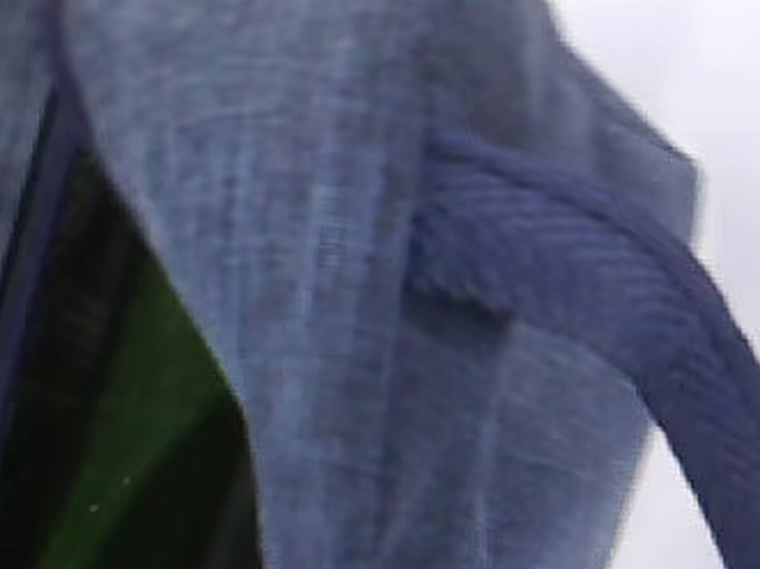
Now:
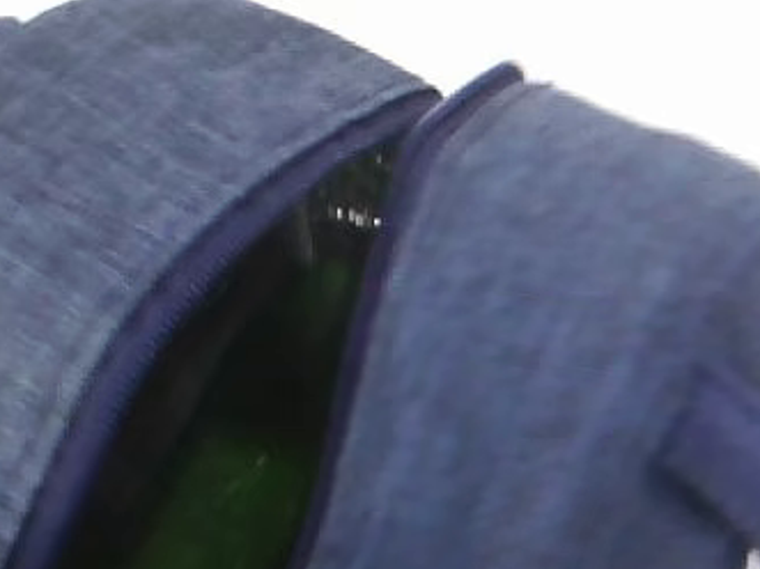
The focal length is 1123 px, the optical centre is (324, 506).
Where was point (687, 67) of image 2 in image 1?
out of view
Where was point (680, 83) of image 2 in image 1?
out of view
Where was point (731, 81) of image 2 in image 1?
out of view
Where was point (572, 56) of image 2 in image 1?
out of view
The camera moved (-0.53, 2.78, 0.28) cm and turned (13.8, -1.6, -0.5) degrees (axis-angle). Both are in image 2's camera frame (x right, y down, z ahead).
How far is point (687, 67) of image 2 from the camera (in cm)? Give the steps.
Same point in image 1: out of view, so can't triangulate
Depth by eye ≈ 38.0 cm
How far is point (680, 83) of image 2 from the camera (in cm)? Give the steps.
Same point in image 1: out of view, so can't triangulate
Depth by eye ≈ 37.8 cm
